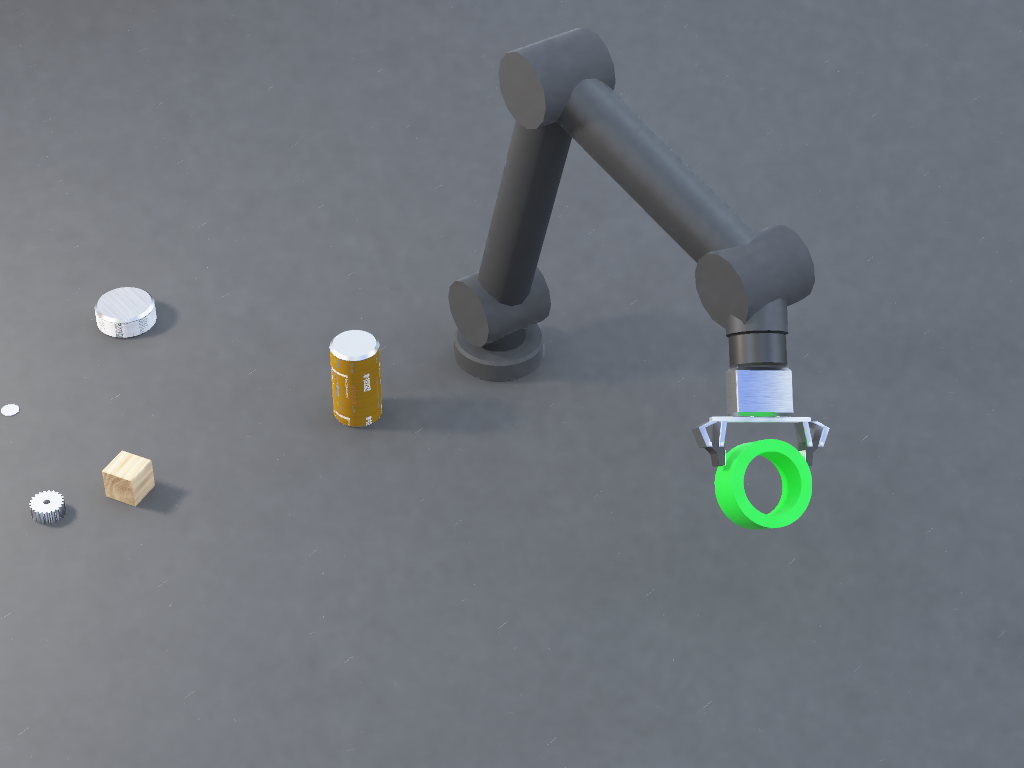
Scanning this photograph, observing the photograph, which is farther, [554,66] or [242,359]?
[242,359]

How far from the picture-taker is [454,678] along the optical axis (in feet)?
7.568

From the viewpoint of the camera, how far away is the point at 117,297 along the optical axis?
9.279 ft

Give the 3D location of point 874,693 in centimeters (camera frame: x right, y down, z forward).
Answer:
(42.4, 36.2, 229.4)

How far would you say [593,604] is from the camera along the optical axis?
240.3 cm

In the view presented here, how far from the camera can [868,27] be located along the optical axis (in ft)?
11.633

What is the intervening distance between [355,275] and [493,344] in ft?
1.023

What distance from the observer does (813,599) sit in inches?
95.01

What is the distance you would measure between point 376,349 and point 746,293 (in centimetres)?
55.0

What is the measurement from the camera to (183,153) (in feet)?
10.485

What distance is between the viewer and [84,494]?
8.370ft

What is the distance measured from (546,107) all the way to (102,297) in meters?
0.823

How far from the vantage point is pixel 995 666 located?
2329mm

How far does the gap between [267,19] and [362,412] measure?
1.171m

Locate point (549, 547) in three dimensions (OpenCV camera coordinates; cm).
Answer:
(4.7, 20.7, 248.1)

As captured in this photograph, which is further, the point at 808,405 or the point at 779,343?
the point at 808,405
